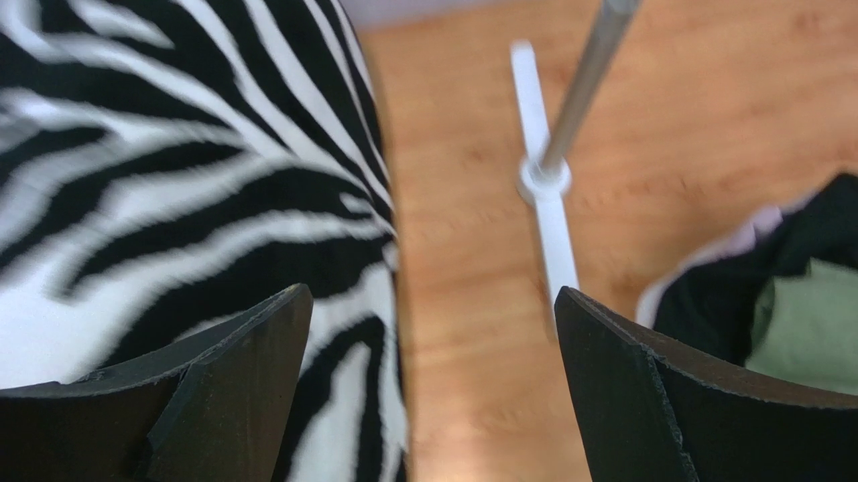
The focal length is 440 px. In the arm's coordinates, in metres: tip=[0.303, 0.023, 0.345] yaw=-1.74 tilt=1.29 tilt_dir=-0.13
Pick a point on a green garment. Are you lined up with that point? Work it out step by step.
Green garment: pixel (806, 310)
Where the gripper would land, going straight down: (481, 392)
Offset right in the image ≈ 0.227 m
Offset up in the image ≈ 0.036 m
Image right, in the arm's axes = (cos(yaw), sin(yaw)) = (cos(-1.74), sin(-1.74)) = (-0.168, -0.986)
Image up, in the arm's axes = (-sin(yaw), cos(yaw)) = (0.986, -0.168)
Move = offset right · image right + offset up · image up = 0.227 · (-0.168, -0.986) + 0.036 · (0.986, -0.168) = (-0.003, -0.230) m
Goal = tip + move = (0.303, 0.023) + (-0.003, -0.230) = (0.300, -0.207) m
Length of the move = √((-0.003)² + (-0.230)²) = 0.230 m
Lined up (within 0.02 m)? 0.230 ≥ 0.02, so no
